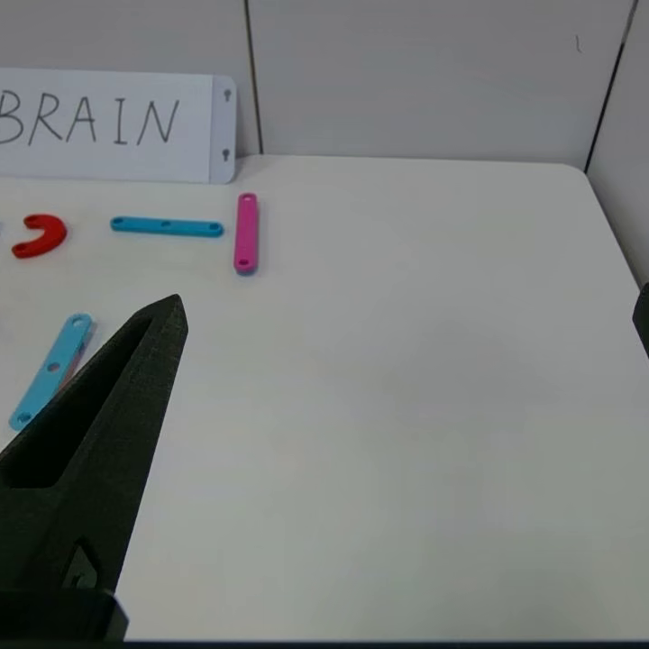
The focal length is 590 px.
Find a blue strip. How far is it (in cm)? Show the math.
Location: (127, 223)
Opposite edges: (110, 223), (223, 230)
Span in pixels = sqrt((223 - 110)^2 + (230 - 223)^2) = 113 px
True span ≈ 11.6 cm
Distance = focal length * true span / span in pixels = 590 * 11.6 / 113 = 60.6 cm
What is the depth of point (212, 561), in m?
0.35
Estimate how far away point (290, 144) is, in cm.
70.7
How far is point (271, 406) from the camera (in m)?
0.43
